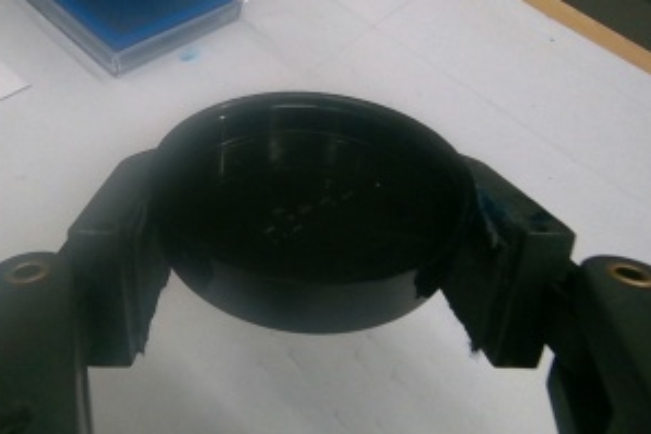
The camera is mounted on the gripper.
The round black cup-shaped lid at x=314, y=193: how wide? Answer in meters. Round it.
0.06 meters.
